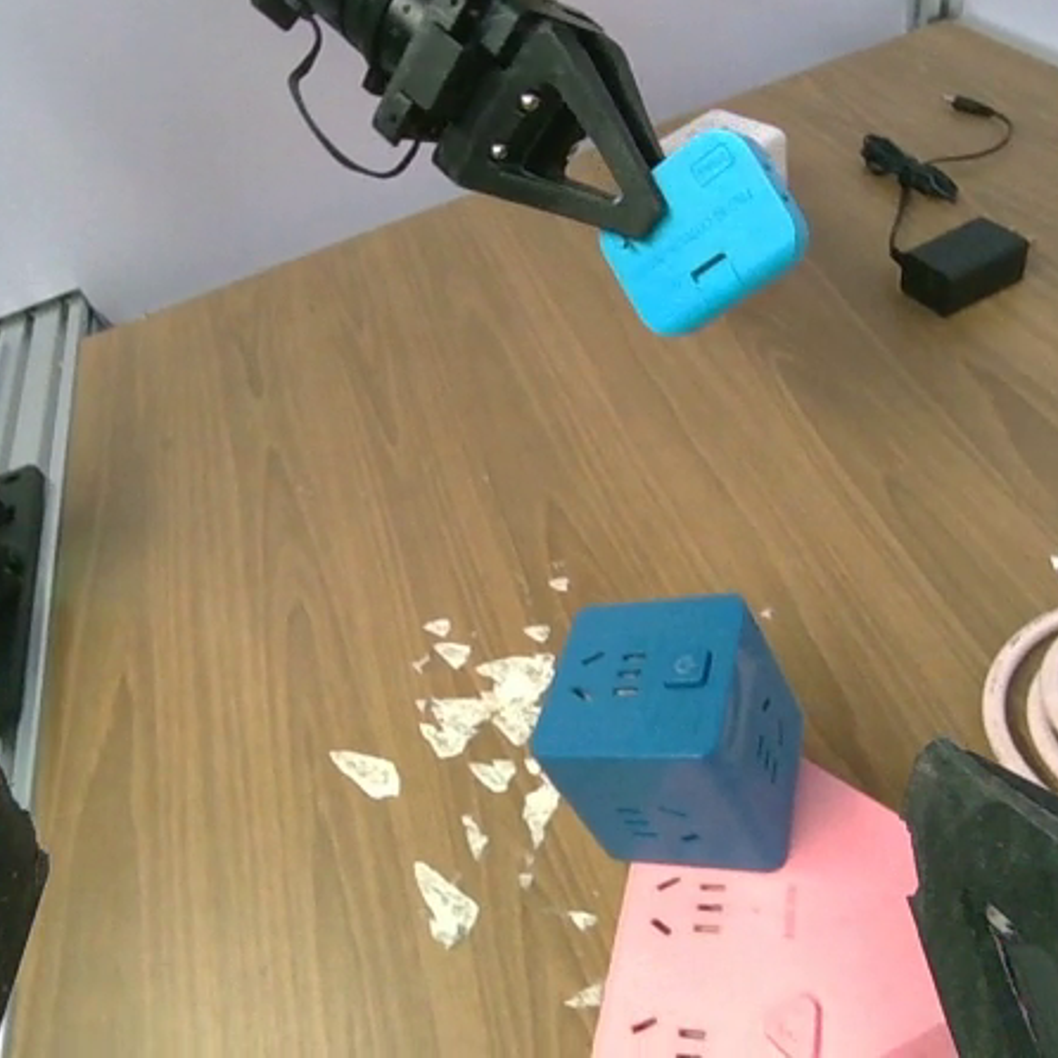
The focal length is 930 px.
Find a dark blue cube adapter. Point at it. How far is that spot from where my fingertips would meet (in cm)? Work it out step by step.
Where the fingertips would meet: pixel (471, 811), depth: about 9.6 cm
Dark blue cube adapter: pixel (670, 731), depth: about 25.2 cm
Ahead = object depth - fingertip depth = 25.2 - 9.6 = 15.6 cm
Right of the fingertips: about 5.5 cm
Down from the fingertips: about 3.2 cm
Distance = sqrt(ahead^2 + right^2 + down^2) = sqrt(15.6^2 + 5.5^2 + 3.2^2) = 16.8 cm
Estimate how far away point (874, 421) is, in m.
0.443
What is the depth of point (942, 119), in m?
0.604
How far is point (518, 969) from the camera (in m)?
0.314
